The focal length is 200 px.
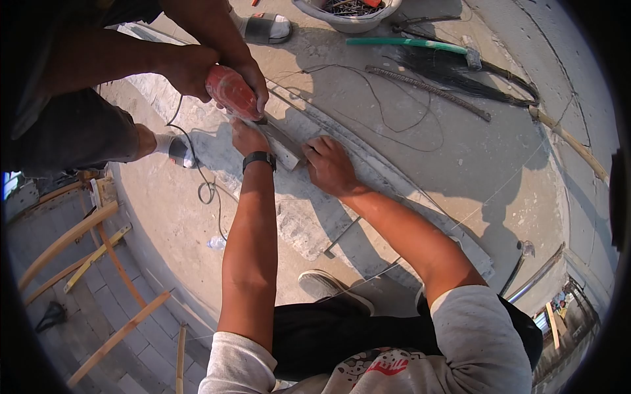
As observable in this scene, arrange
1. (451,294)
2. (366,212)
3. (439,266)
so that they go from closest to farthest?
(451,294), (439,266), (366,212)

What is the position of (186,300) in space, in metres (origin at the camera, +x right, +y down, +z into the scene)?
(-0.824, 0.641, 0.981)

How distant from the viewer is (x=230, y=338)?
0.199 metres

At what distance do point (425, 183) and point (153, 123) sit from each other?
1.094m

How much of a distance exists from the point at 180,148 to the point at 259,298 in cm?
60.2

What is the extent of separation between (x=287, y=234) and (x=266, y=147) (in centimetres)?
25.6

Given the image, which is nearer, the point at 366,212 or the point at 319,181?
the point at 366,212

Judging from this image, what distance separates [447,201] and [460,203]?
45mm

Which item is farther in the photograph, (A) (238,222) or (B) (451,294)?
(A) (238,222)

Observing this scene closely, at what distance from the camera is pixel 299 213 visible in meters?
0.520

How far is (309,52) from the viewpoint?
1.459 feet

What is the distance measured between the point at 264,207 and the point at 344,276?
39.4 centimetres

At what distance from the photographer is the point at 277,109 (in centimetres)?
46.8

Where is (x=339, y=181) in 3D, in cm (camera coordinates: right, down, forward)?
(5.0, -3.9, 41.1)

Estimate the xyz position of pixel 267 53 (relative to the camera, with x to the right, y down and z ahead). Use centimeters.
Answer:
(-13.9, -42.9, 46.9)

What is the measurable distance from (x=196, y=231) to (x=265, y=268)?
62.1 centimetres

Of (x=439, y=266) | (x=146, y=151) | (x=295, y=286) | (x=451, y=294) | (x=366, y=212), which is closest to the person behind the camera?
(x=451, y=294)

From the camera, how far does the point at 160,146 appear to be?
1.712ft

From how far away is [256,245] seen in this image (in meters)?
0.305

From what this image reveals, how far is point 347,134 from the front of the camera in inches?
18.65

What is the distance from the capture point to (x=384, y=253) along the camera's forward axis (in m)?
0.498

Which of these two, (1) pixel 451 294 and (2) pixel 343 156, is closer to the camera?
(1) pixel 451 294

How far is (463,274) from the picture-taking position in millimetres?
199
